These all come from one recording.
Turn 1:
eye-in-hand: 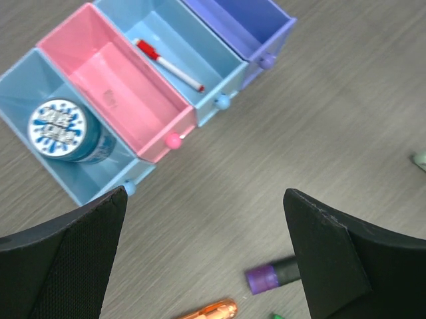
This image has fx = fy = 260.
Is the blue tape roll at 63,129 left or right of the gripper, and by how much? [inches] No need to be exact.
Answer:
6 inches to the left
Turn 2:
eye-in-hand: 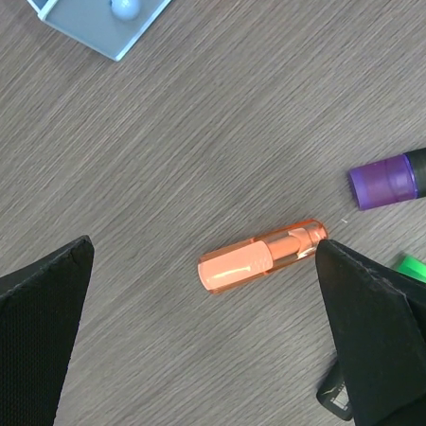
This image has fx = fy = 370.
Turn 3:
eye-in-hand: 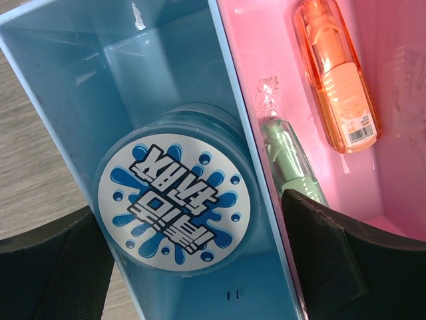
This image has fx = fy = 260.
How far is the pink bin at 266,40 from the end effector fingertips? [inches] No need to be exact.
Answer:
About 4 inches
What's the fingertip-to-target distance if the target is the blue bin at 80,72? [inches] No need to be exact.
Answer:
About 4 inches
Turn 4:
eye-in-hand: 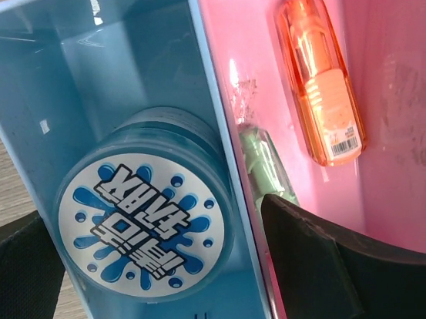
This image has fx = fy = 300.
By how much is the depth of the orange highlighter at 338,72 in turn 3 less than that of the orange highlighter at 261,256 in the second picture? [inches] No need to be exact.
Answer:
4 inches
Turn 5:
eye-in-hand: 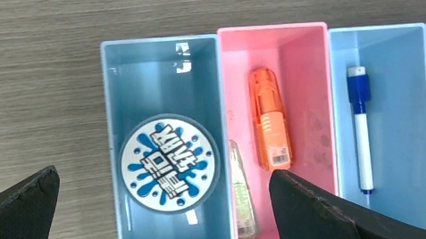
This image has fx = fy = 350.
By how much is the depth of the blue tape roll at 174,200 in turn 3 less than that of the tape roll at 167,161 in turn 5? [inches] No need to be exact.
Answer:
5 inches
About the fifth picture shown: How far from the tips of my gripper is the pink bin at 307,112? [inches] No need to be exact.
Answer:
About 6 inches
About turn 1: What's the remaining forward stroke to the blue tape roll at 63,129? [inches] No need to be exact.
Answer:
About 4 inches
